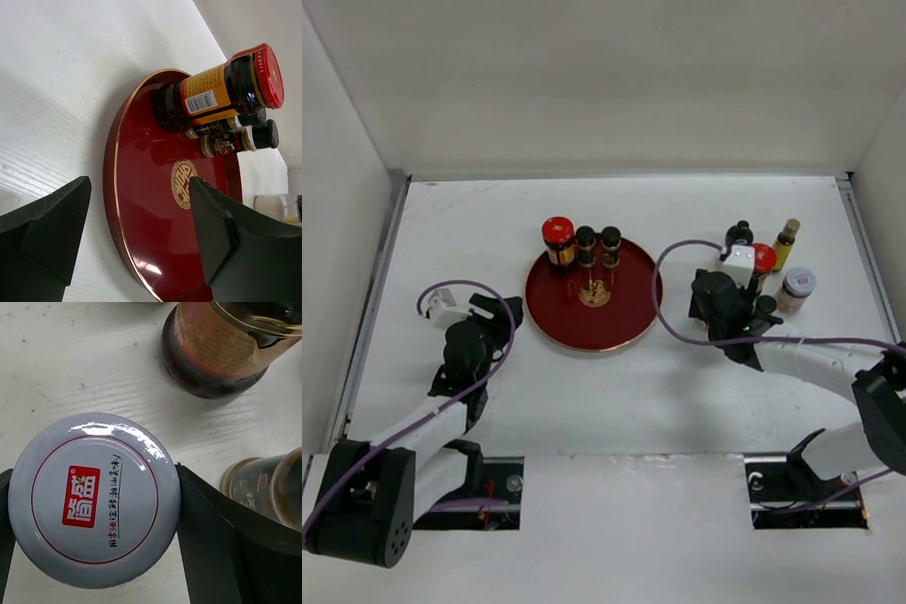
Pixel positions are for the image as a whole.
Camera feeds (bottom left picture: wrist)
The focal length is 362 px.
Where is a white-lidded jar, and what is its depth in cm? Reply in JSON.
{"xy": [94, 498], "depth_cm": 11.8}
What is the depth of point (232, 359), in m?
0.162
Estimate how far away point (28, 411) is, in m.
0.228
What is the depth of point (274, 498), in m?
0.148
